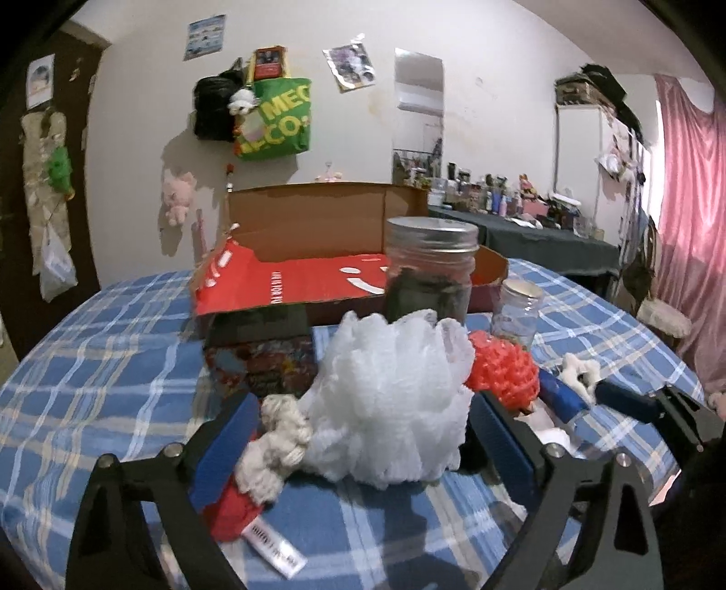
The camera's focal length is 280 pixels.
The estimated distance from the large jar @ (429,268) to the small jar @ (517,309) is 106 millimeters.
The small jar @ (517,309) appears at a camera distance of 202 millimeters.
Of the open red cardboard box @ (317,272) and the large jar @ (429,268), the shallower in depth is the large jar.
The distance between the lens and the patterned tin @ (262,363) is 157 millimeters.
Comparing the red knitted toy @ (231,508) with the point at (453,205), the object at greater depth is the point at (453,205).
Relative to the camera, the point at (561,177) sits at a depth of 1475 millimeters.
Of the pair the point at (322,161) and the point at (204,346), the one farther out is the point at (322,161).
From the viewpoint of this photo, the point at (520,135) is 1352 millimeters away.
